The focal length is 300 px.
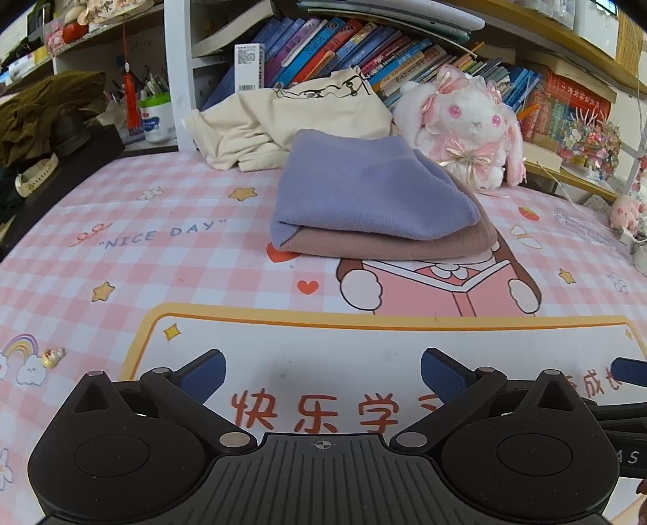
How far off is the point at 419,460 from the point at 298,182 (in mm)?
241

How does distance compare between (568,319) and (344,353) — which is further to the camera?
(568,319)

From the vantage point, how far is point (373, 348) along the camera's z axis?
0.20m

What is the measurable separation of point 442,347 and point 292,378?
107 mm

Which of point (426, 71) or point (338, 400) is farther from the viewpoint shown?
point (426, 71)

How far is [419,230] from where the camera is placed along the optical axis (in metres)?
0.23

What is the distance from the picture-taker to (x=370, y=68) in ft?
1.37

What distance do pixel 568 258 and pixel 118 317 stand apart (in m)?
0.49

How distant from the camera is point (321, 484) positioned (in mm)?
45

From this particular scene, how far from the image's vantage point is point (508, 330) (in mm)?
213

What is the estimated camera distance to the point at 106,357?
176 millimetres

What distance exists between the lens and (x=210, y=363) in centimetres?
11.9

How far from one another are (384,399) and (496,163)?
38.3cm

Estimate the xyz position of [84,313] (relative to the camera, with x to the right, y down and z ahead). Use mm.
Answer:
(-208, 29, 201)

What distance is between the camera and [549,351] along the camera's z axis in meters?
0.20

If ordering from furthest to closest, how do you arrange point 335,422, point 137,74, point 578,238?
point 137,74 → point 578,238 → point 335,422

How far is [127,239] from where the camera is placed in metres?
0.28

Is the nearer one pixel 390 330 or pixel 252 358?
pixel 252 358

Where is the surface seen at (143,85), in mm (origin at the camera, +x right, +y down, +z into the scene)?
(-437, -470, 523)

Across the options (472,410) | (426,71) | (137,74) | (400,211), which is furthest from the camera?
(137,74)

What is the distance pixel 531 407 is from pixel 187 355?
0.19 m

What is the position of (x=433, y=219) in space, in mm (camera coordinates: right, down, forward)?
(87, -49, 228)

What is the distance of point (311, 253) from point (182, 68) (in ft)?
1.30
